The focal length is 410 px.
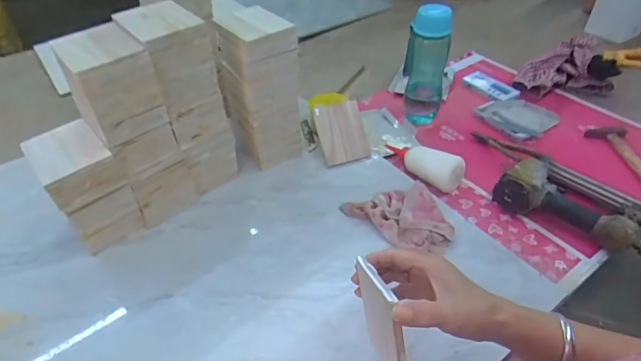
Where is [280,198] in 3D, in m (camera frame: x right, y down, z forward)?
(-0.068, 0.032, 0.711)

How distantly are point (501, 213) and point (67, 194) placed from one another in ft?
2.138

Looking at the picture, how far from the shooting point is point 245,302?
0.566m

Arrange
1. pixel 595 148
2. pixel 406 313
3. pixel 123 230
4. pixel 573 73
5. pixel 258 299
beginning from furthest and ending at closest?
pixel 573 73, pixel 595 148, pixel 123 230, pixel 258 299, pixel 406 313

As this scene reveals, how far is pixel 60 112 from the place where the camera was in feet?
2.832

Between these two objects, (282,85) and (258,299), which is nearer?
(258,299)

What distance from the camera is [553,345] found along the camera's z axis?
0.386 meters

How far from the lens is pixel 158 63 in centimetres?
53.7

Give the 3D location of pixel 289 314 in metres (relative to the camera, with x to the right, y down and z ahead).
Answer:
(-0.042, 0.180, 0.551)

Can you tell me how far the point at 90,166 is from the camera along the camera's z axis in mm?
534

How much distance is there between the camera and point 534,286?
0.570m

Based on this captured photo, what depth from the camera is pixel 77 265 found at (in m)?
0.609

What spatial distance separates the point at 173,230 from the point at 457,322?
463 mm

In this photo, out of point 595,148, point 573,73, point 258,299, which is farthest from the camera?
point 573,73

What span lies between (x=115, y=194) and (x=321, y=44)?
0.816 m

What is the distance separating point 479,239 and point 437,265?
26.8cm

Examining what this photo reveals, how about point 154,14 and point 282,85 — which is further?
point 282,85

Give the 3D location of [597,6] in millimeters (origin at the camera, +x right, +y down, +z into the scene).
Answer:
(760, -477, 1130)

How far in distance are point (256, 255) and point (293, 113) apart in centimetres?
26.0

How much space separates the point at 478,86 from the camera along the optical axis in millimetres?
979

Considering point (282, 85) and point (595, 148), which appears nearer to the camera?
point (282, 85)

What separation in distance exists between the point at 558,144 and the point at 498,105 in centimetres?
15.9

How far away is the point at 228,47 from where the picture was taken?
2.162 feet
